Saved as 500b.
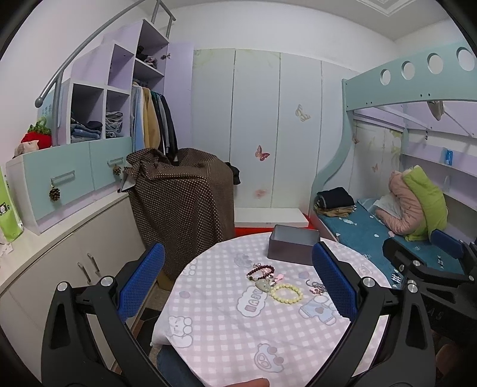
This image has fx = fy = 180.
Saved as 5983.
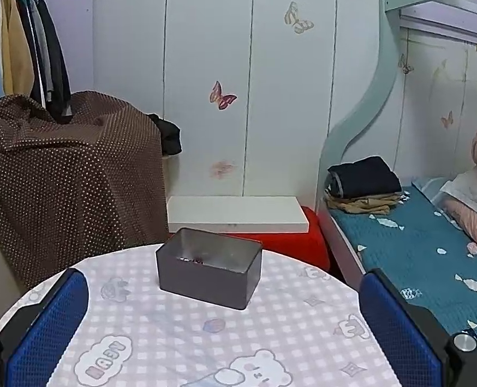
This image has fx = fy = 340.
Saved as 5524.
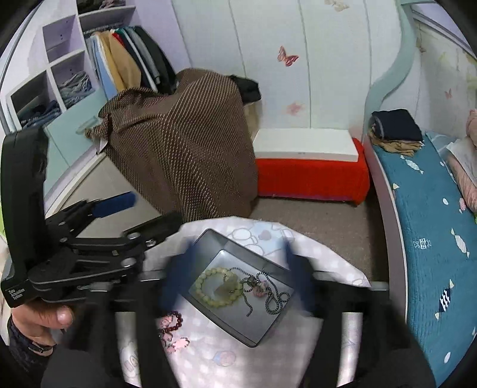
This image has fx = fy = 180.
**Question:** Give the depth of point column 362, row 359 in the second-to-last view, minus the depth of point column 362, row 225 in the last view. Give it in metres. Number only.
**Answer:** -0.56

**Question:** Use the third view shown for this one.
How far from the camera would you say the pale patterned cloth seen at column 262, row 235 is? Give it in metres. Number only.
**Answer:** 0.30

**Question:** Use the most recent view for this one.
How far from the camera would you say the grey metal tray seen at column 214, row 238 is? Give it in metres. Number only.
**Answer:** 0.26

